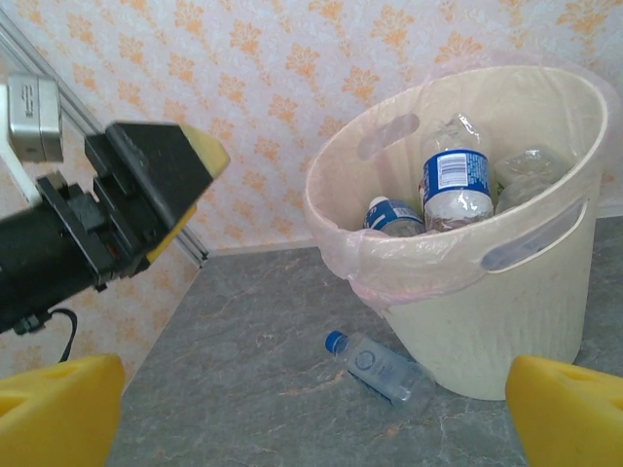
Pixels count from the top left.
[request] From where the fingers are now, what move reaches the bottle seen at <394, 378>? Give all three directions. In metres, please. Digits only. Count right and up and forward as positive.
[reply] 0.095, -0.289, 0.264
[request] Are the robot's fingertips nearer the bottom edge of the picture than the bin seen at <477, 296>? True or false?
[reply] true
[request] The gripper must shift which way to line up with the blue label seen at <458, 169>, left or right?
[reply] right
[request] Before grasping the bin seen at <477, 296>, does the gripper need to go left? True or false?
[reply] false
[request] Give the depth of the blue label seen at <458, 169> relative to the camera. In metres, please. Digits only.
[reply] 0.325
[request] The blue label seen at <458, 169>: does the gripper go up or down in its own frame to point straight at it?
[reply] down
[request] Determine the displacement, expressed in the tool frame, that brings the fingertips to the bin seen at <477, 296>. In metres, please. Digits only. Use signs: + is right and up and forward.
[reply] 0.128, -0.106, 0.179
